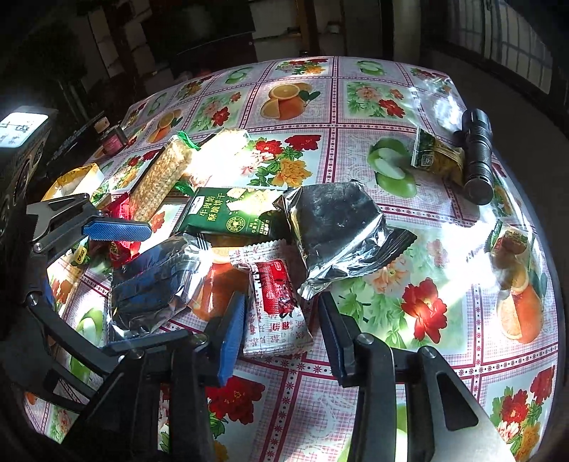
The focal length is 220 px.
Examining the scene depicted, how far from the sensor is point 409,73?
0.247 meters

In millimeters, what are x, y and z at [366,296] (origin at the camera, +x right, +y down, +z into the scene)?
(51, 34, 123)

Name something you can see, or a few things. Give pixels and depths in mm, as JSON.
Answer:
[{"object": "red-white packet", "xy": [277, 302], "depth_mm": 111}, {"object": "worktop", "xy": [356, 149], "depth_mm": 206}]

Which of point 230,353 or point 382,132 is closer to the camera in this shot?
point 230,353

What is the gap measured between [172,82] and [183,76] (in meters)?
0.318

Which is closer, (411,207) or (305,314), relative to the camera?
(305,314)

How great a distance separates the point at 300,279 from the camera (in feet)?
0.411

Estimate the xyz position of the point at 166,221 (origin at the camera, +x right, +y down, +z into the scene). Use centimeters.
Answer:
(-10.9, -1.7, 18.7)

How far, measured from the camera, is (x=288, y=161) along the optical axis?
0.209 meters

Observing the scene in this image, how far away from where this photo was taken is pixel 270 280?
4.65 inches

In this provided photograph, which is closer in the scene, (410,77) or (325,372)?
(325,372)

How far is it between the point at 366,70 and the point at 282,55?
203.1cm

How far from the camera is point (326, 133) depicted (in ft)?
0.730

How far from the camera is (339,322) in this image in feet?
0.288

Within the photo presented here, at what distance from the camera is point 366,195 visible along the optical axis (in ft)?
0.450

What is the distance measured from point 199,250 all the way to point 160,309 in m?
0.049

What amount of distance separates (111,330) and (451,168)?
31.3 cm

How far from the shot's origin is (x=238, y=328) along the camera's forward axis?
9.5 cm
